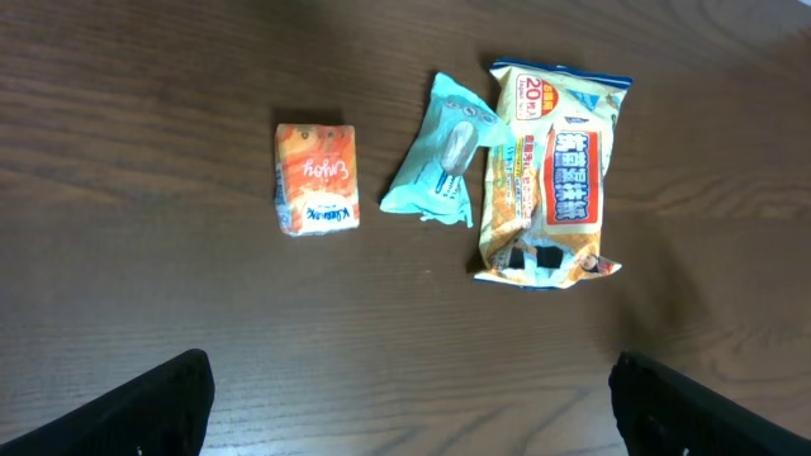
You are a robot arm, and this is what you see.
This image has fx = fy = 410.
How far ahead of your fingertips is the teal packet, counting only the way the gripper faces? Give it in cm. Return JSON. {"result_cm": 24.8}
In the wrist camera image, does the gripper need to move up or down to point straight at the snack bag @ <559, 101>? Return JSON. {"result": "up"}
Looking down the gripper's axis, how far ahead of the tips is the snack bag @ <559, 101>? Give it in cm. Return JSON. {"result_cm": 27.9}
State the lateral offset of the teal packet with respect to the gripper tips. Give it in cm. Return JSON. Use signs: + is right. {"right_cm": 4.2}
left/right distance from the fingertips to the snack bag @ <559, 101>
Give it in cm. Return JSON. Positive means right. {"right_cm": 12.4}
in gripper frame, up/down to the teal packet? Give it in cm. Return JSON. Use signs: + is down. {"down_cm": -0.3}
